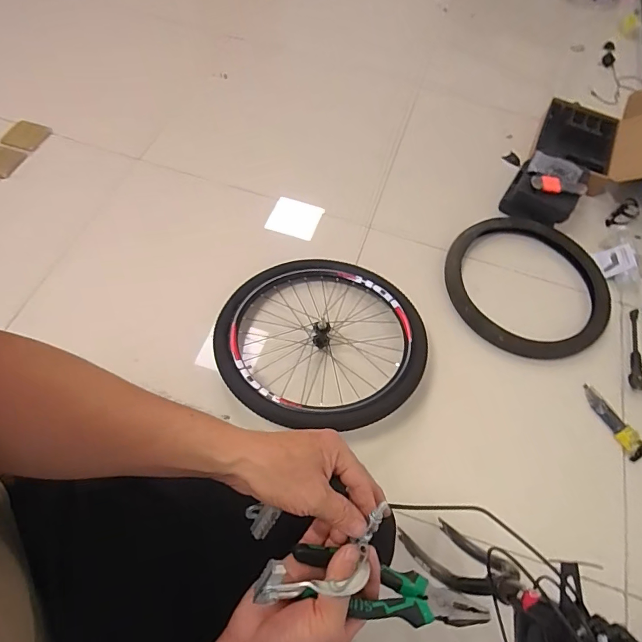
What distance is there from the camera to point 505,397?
1.086 m

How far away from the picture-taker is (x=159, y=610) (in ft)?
1.504

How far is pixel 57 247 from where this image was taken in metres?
1.321

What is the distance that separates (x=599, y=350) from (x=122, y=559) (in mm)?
1223

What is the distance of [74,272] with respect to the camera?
4.170 feet

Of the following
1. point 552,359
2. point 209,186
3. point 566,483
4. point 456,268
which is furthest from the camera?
point 209,186

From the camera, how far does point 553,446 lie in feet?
3.425

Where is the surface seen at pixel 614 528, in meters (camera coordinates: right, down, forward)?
(0.672, 0.479, 0.961)

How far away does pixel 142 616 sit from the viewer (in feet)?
1.485

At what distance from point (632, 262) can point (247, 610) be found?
139.2 centimetres

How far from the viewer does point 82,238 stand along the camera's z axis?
1352 mm

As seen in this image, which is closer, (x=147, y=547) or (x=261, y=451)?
(x=261, y=451)

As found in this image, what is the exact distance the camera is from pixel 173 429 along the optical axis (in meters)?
0.334

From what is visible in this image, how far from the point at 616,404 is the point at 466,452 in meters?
0.434

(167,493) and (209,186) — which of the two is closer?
(167,493)

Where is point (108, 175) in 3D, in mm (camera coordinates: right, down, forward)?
(-702, -474, 1456)

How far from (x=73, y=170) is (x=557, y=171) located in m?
1.530

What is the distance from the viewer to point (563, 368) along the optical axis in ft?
3.766

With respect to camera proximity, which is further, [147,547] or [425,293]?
[425,293]

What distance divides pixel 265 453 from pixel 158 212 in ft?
4.347

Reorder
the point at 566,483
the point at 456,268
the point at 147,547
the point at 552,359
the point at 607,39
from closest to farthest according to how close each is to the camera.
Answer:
the point at 147,547, the point at 566,483, the point at 552,359, the point at 456,268, the point at 607,39

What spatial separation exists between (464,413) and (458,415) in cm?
1.5

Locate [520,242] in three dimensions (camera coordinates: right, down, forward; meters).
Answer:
(0.615, -0.236, 1.346)
